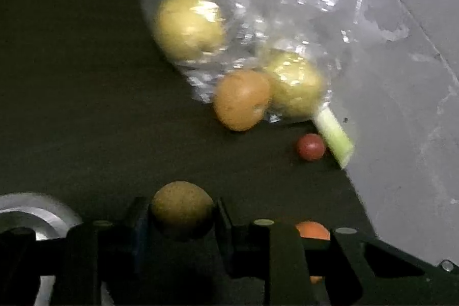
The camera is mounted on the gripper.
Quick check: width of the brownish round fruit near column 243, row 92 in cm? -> That'd be about 4.4 cm.
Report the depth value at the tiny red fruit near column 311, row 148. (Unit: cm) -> Looks like 31.2 cm.
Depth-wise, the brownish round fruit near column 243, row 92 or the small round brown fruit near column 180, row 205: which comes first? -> The small round brown fruit is nearer the lens.
